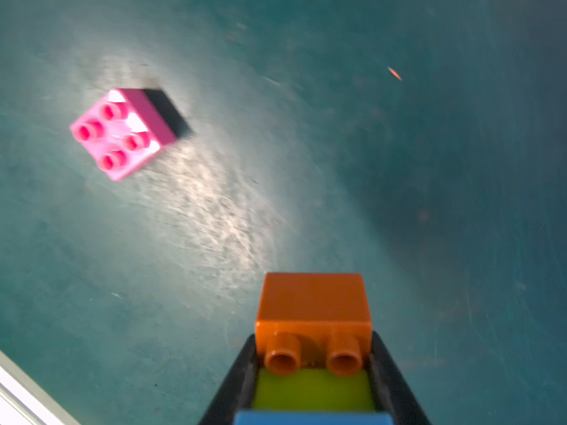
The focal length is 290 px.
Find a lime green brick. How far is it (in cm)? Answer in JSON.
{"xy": [311, 391], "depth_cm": 7.5}
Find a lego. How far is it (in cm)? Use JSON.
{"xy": [122, 132], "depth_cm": 14.1}
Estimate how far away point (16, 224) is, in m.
0.174
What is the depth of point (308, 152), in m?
0.161
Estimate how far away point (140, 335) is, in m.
0.194
